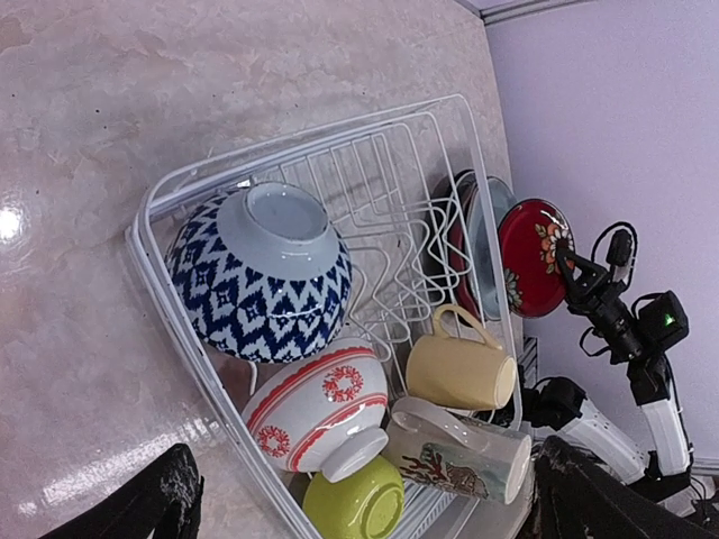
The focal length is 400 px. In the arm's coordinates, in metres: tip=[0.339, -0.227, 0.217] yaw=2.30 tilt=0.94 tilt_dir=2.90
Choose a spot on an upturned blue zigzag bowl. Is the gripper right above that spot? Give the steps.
Upturned blue zigzag bowl: at (261, 275)
Where the gripper would land: (133, 355)
Error right in the picture ≈ 0.034 m
Error up in the picture ≈ 0.051 m
Picture right, in the arm's axes = (cos(yaw), sin(yaw)) = (cos(2.30), sin(2.30)) = (-0.666, 0.746)
Picture up, in the arm's axes = (-sin(yaw), cos(yaw)) = (-0.746, -0.666)
Move = error right × picture right + error up × picture up = 0.034 × (-0.666, 0.746) + 0.051 × (-0.746, -0.666) = (-0.061, -0.009) m
Goal = tip + move = (0.339, -0.227) + (-0.061, -0.009) = (0.278, -0.236) m
Distance to move = √((-0.061)² + (-0.009)²) = 0.062 m
Lined up (within 0.02 m)? 0.062 ≥ 0.02, so no
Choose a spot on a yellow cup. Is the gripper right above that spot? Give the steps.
Yellow cup: at (458, 368)
Where the gripper would land: (133, 355)
Error right in the picture ≈ 0.284 m
Error up in the picture ≈ -0.046 m
Picture right, in the arm's axes = (cos(yaw), sin(yaw)) = (cos(2.30), sin(2.30)) = (-0.666, 0.746)
Picture up, in the arm's axes = (-sin(yaw), cos(yaw)) = (-0.746, -0.666)
Move = error right × picture right + error up × picture up = 0.284 × (-0.666, 0.746) + (-0.046) × (-0.746, -0.666) = (-0.155, 0.242) m
Goal = tip + move = (0.339, -0.227) + (-0.155, 0.242) = (0.184, 0.015) m
Distance to move = √((-0.155)² + 0.242²) = 0.287 m
Lined up (within 0.02 m)? 0.287 ≥ 0.02, so no
